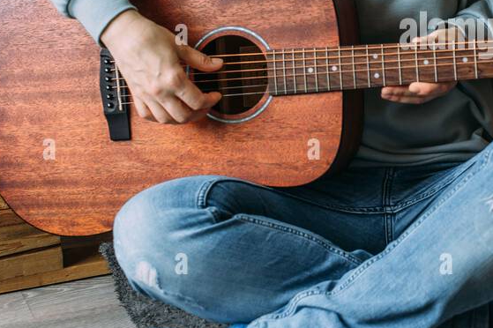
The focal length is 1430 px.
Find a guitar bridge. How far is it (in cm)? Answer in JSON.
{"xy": [114, 100], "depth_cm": 184.2}
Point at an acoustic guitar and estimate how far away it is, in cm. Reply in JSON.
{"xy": [259, 81], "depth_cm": 182.4}
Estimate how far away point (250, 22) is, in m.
1.831
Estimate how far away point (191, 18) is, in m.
1.845
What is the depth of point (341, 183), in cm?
184.6
